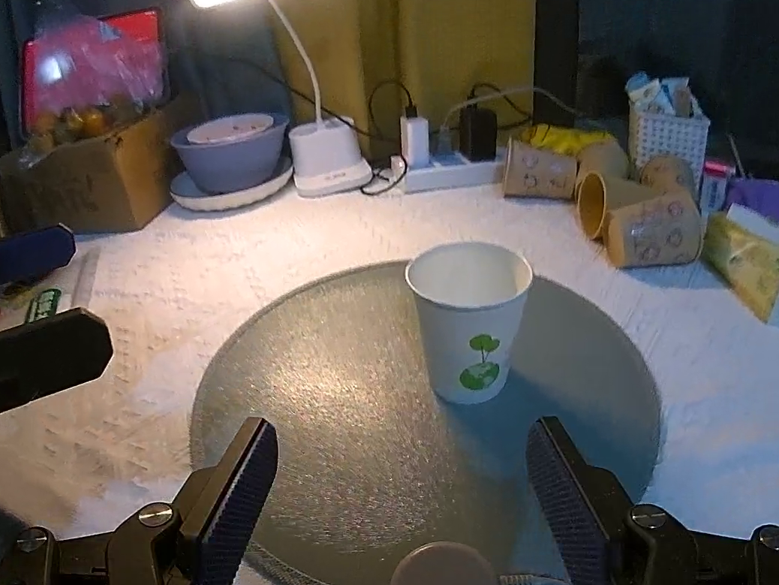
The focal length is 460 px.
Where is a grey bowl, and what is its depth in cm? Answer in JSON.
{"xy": [230, 164], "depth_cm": 53.3}
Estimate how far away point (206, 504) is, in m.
0.079
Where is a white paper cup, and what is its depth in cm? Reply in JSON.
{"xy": [472, 286], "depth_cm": 28.8}
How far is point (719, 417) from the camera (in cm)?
25.1
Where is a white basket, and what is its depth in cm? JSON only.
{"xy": [655, 134], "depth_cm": 47.7}
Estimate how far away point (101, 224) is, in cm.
51.4
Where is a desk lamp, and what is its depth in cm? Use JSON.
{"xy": [326, 154], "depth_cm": 59.4}
